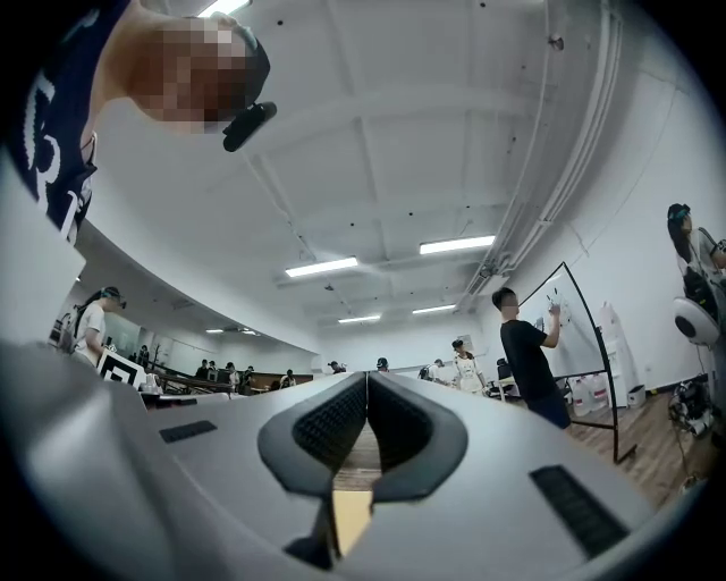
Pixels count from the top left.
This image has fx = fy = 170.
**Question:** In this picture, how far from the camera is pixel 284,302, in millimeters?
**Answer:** The camera is 4609 millimeters from pixel 284,302.

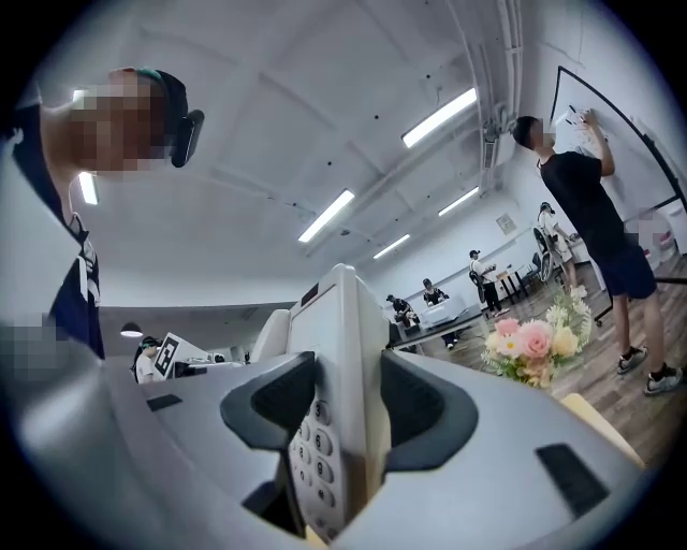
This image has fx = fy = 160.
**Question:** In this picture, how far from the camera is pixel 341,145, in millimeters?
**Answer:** The camera is 2390 millimeters from pixel 341,145.

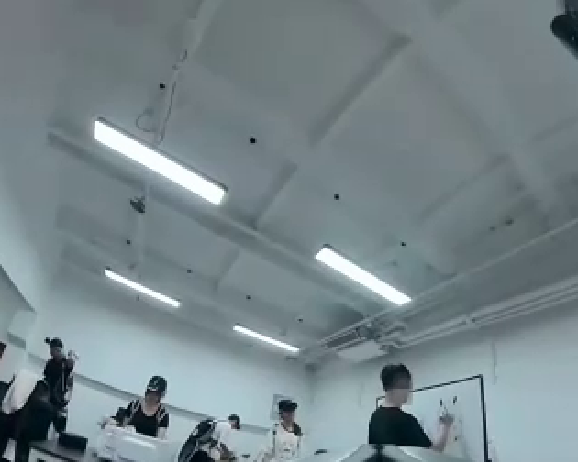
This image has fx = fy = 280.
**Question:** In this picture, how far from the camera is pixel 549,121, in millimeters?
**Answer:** The camera is 2039 millimeters from pixel 549,121.

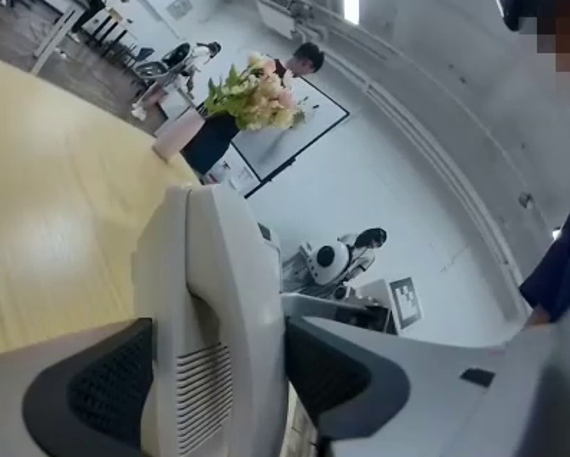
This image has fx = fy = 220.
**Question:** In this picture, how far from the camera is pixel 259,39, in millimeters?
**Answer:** The camera is 3724 millimeters from pixel 259,39.

